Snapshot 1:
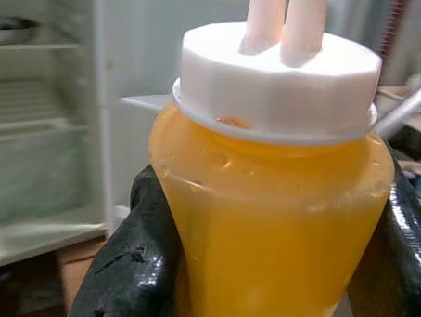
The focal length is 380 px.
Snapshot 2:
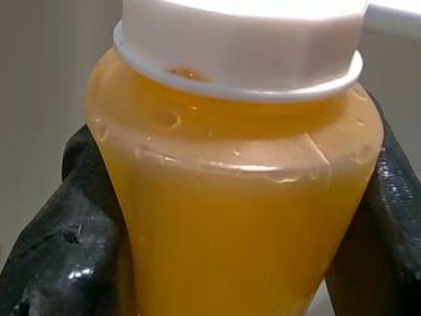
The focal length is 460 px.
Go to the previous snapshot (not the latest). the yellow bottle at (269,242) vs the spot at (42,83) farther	The spot at (42,83)
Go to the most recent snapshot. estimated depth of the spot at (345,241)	7.3 centimeters
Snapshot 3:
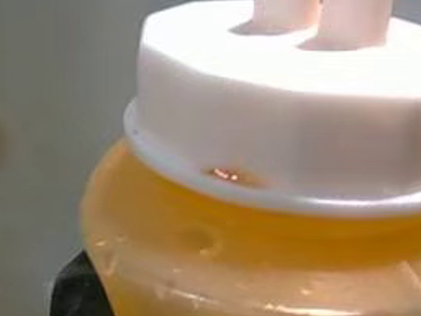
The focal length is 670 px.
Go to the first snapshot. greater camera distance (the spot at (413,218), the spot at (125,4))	The spot at (125,4)
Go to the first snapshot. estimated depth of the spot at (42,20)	93.0 centimeters
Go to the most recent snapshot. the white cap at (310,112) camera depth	5.5 centimeters
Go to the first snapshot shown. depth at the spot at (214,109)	6.1 centimeters
